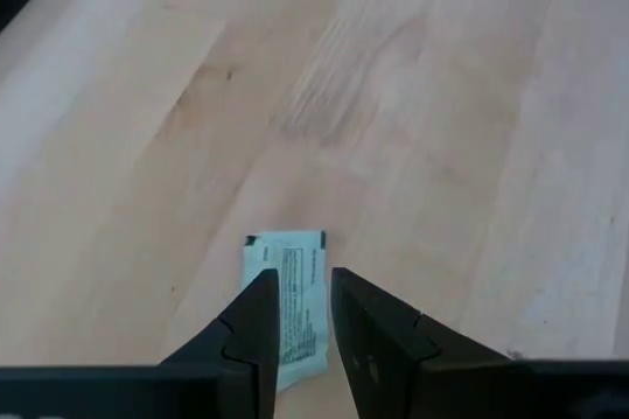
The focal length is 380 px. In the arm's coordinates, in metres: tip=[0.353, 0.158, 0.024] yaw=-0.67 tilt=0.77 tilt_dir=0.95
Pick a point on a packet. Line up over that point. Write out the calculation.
Packet: pixel (287, 267)
Where the gripper would land: (300, 295)
Offset right in the image ≈ -0.004 m
Offset up in the image ≈ 0.010 m
Image right, in the arm's axes = (cos(yaw), sin(yaw)) = (cos(-0.67), sin(-0.67)) = (0.784, -0.621)
Image up, in the arm's axes = (-sin(yaw), cos(yaw)) = (0.621, 0.784)
Move = offset right × image right + offset up × image up = -0.004 × (0.784, -0.621) + 0.010 × (0.621, 0.784) = (0.003, 0.010) m
Goal = tip + move = (0.353, 0.158) + (0.003, 0.010) = (0.356, 0.168) m
Length of the move = √(0.003² + 0.010²) = 0.010 m
Lined up to begin with (within 0.02 m)? 0.010 < 0.02, so yes
